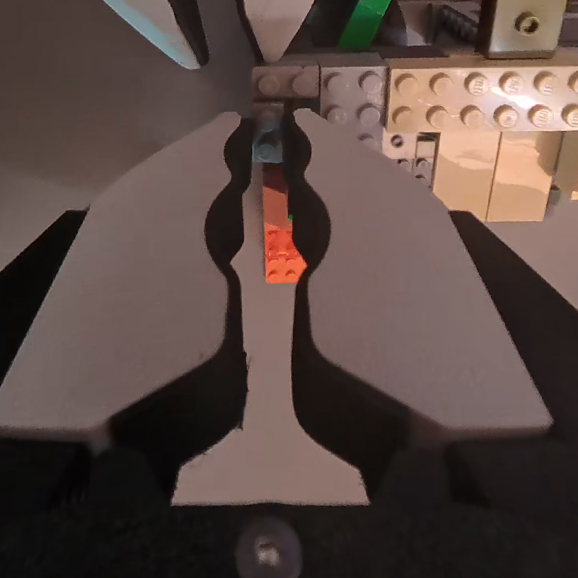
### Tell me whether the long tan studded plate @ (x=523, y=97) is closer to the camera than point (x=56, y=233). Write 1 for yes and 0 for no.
0

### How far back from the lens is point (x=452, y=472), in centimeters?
6.8 cm

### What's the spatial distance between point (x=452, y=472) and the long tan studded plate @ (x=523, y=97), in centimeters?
9.7 cm

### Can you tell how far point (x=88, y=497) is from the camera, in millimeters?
64 mm

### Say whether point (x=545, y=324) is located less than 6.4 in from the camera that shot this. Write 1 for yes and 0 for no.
1

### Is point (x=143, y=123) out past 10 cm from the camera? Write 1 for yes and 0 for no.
1

